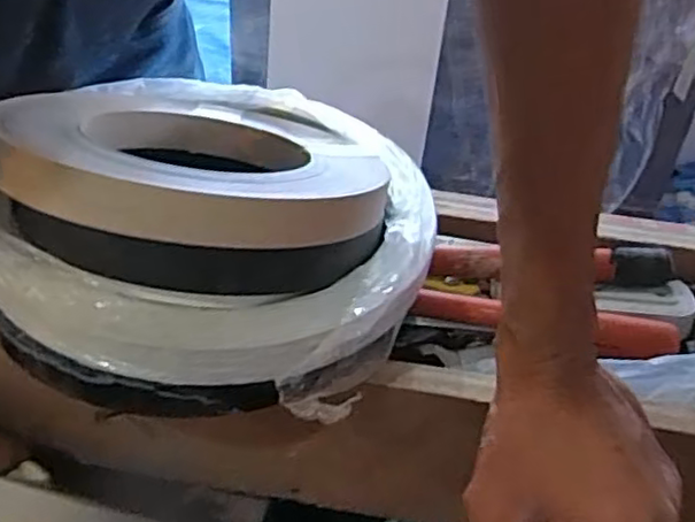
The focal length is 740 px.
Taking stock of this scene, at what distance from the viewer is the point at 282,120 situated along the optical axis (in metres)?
0.457

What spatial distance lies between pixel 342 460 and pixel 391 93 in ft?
3.064

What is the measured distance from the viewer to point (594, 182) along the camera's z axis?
0.309m

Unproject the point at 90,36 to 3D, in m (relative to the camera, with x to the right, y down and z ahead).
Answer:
(-0.161, -0.141, 0.454)

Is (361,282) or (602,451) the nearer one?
(602,451)

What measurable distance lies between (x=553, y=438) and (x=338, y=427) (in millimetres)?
125

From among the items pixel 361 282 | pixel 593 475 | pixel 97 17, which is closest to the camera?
pixel 593 475

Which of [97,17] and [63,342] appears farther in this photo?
[97,17]

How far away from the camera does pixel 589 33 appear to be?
0.276 metres

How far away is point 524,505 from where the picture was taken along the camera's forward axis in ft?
1.008

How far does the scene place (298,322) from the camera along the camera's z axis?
328mm

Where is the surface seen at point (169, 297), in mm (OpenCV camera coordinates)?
(-78, 15, 322)

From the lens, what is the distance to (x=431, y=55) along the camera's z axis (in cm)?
121.7

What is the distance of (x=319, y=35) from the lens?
124.4 centimetres

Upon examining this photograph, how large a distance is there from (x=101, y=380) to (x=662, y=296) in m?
0.328

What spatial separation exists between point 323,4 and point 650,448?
1.050 m

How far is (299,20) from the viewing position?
123.6cm

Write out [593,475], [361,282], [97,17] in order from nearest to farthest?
[593,475] → [361,282] → [97,17]

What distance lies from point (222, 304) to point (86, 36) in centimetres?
23.1

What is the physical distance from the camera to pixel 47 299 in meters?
0.320

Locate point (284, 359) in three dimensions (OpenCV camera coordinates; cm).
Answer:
(-2.8, 4.2, 32.5)

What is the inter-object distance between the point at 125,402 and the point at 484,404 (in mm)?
167

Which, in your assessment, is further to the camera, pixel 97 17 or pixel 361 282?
pixel 97 17
